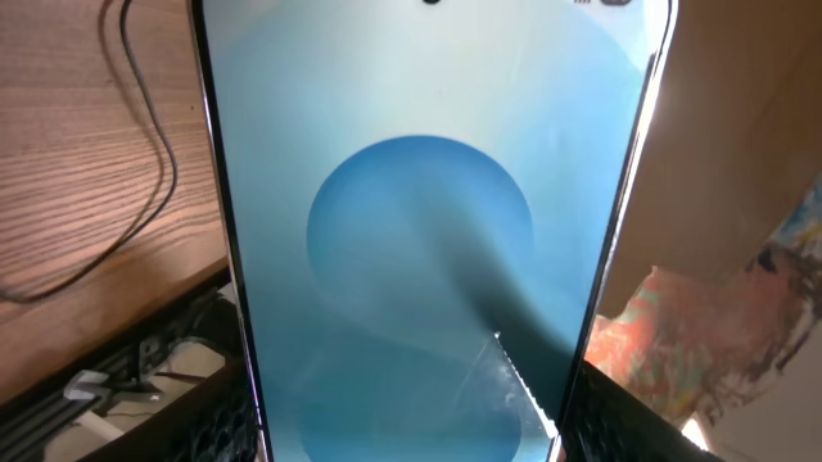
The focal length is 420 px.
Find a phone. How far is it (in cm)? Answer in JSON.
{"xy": [429, 122], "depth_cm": 6.3}
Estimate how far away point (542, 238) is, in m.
0.07
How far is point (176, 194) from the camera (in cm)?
43.0
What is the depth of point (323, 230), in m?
0.07
